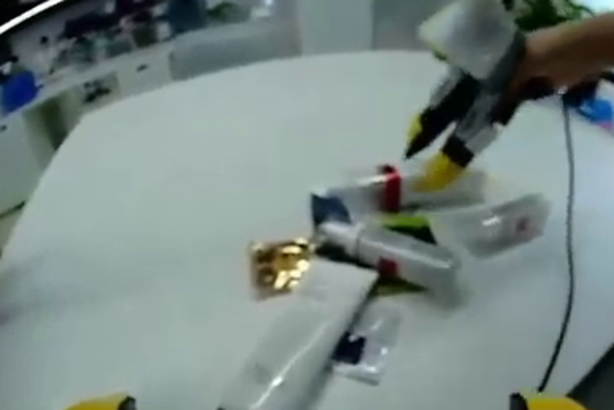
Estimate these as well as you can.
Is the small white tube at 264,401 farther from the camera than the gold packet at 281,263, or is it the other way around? gold packet
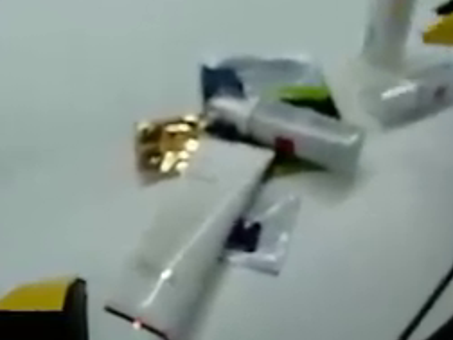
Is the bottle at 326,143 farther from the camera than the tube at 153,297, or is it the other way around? bottle
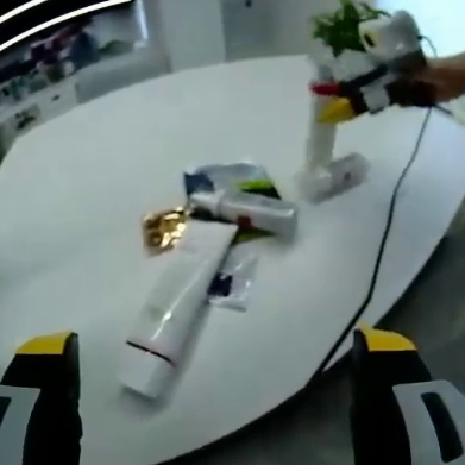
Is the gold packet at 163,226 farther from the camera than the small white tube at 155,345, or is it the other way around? gold packet
